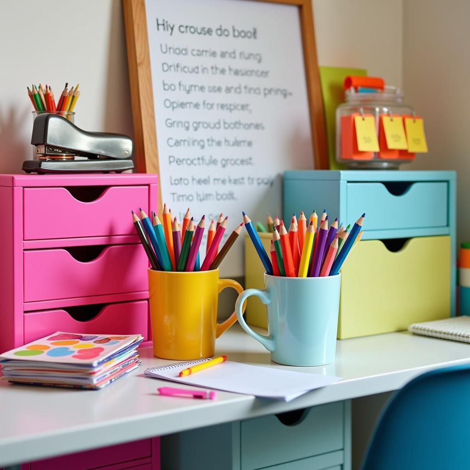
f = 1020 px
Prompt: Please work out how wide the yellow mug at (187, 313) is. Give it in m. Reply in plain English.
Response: Around 0.10 m across.

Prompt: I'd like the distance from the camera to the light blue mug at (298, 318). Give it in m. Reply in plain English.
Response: 1.17 m or so.

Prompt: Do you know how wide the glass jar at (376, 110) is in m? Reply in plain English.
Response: Probably around 0.11 m.

